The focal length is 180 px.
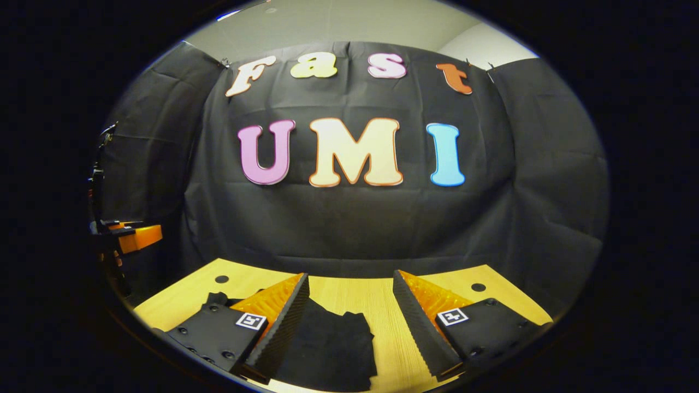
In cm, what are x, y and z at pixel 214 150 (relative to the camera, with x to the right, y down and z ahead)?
(-64.4, -35.3, 65.5)

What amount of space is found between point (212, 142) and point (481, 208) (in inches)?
52.97

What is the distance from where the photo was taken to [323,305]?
16.02 inches

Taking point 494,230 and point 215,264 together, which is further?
point 494,230

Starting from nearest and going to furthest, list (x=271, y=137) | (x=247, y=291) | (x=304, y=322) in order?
(x=304, y=322) < (x=247, y=291) < (x=271, y=137)

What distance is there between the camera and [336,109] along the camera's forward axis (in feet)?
2.049

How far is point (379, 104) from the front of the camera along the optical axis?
2.004 feet

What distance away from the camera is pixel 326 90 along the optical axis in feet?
2.015

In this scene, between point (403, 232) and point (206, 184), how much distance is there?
0.947 metres

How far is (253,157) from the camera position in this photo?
668 millimetres

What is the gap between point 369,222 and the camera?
694 millimetres

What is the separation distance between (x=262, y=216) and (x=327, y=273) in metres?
0.396

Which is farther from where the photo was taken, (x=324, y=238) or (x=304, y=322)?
(x=324, y=238)

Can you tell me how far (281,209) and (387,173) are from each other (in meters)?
0.452

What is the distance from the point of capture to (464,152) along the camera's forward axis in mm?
611

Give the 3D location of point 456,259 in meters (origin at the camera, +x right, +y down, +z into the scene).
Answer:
(0.521, 0.246, 0.710)

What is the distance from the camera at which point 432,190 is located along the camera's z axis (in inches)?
25.55

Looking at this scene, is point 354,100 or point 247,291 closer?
point 247,291

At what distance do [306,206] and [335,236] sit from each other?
7.05 inches

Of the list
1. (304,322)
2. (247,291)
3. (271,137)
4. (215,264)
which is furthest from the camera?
(271,137)

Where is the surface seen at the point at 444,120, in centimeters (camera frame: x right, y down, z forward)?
(42.7, -45.9, 59.6)

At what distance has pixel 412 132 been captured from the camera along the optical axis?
61.6cm

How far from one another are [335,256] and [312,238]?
0.125 meters
